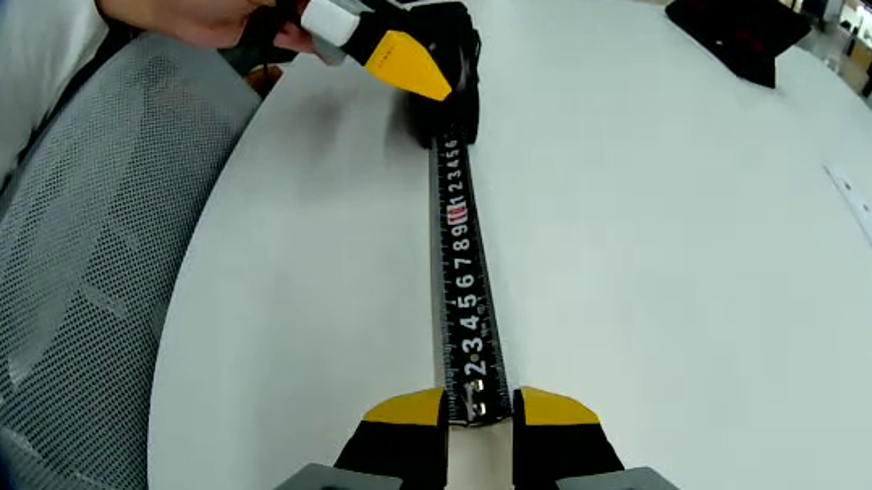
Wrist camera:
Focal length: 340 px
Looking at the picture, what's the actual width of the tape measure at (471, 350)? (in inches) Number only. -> 1.0
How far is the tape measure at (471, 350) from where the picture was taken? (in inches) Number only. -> 5.1
